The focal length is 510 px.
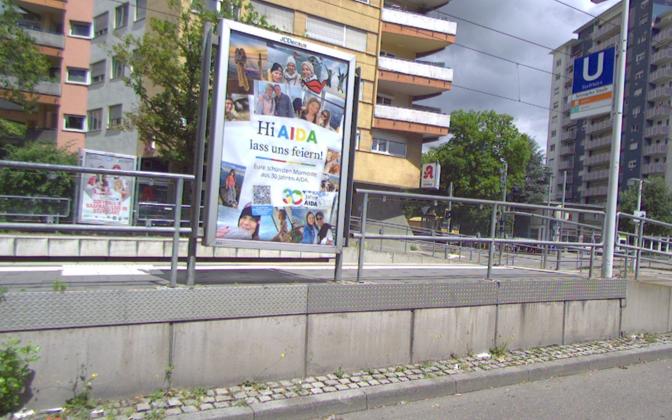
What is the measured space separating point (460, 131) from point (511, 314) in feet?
118

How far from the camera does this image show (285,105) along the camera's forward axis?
4.66 meters

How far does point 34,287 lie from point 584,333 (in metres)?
6.28

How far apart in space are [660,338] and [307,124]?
5.81m

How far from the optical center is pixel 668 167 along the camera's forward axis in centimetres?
7332

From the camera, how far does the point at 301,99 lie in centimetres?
479

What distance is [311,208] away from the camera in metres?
4.85

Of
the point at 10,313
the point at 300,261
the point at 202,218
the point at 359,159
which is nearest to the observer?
the point at 10,313

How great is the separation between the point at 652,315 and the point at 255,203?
20.6 ft

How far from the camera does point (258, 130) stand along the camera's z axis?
180 inches

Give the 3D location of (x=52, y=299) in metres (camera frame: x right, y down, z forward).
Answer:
(-2.03, 0.62, 3.75)

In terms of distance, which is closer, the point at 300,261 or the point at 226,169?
the point at 226,169

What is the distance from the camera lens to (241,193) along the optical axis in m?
4.52

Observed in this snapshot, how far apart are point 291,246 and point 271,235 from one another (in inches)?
9.1

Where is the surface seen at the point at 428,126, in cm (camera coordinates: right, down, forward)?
(570, -487, 3114)

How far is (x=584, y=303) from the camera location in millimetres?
6542

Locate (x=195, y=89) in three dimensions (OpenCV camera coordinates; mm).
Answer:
(-1186, -980, 4435)

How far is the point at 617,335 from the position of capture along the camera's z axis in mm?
6736

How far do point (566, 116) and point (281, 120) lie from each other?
5126 millimetres

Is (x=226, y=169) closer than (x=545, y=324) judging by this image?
Yes

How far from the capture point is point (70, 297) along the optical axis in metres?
3.80

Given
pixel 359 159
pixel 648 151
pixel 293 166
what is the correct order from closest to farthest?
pixel 293 166
pixel 359 159
pixel 648 151

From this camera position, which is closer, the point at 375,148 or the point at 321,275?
the point at 321,275
